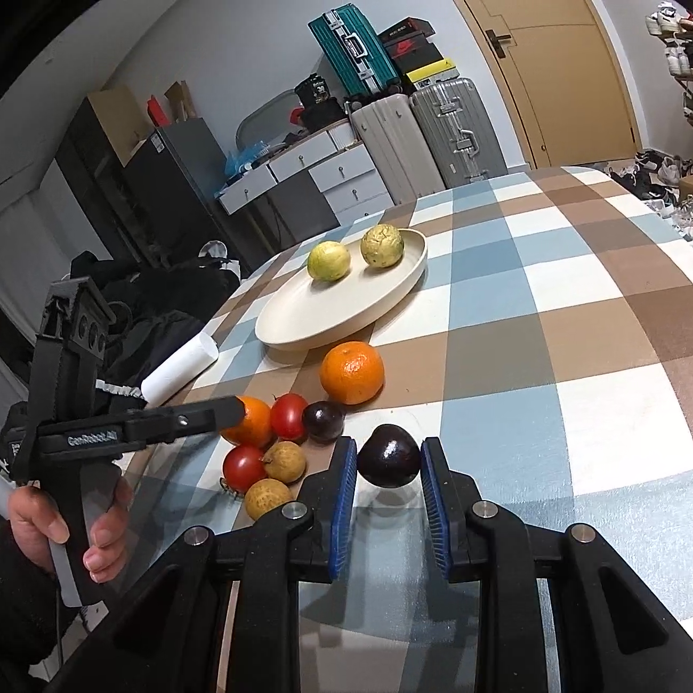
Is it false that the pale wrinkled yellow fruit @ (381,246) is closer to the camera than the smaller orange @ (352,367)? Yes
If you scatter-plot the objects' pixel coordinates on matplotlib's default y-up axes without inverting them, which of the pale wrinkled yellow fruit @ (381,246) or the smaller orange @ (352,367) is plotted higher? The smaller orange
